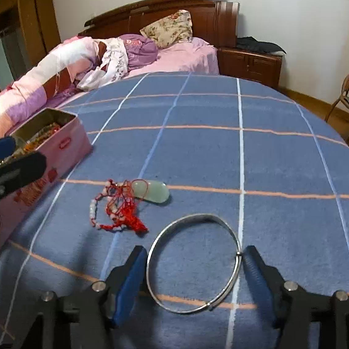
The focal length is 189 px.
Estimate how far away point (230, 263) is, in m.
0.12
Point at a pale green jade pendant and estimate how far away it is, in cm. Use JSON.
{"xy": [152, 191], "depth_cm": 15.0}
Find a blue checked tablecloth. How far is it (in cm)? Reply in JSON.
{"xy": [229, 157], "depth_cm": 17.6}
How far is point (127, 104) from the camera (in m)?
0.26
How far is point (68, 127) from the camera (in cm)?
16.4
